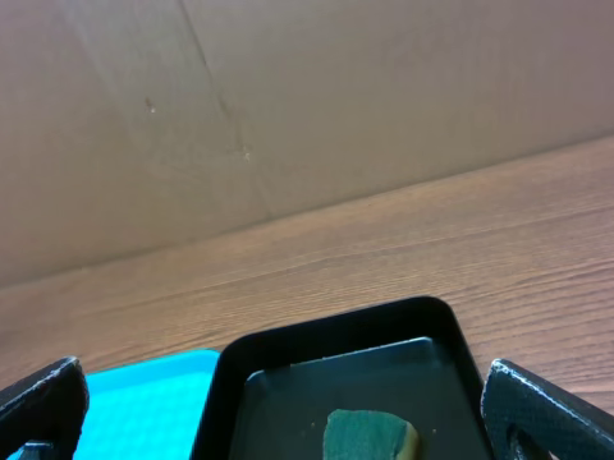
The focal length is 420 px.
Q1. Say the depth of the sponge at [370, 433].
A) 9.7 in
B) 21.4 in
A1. A

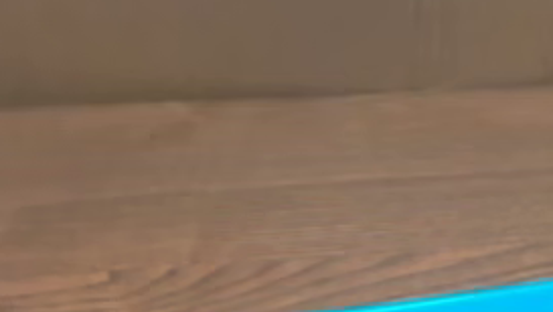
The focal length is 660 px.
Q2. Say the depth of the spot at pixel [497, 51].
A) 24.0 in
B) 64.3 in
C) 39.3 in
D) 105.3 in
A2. A

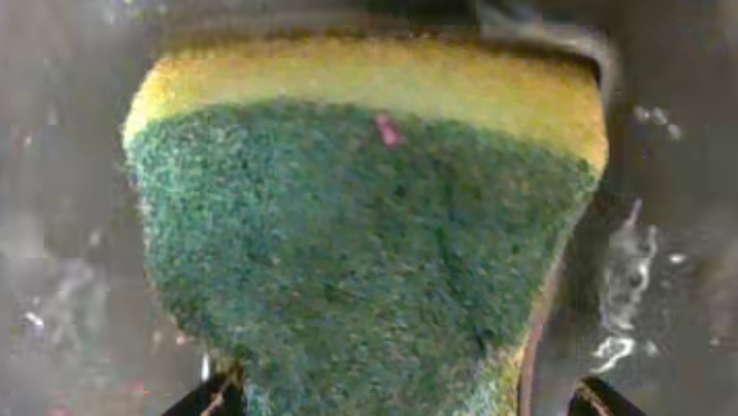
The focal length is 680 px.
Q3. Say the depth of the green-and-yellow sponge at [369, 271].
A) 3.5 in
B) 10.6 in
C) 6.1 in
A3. A

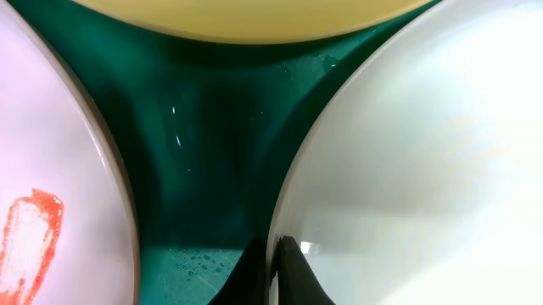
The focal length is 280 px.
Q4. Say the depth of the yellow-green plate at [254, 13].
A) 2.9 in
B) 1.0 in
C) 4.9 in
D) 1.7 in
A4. A

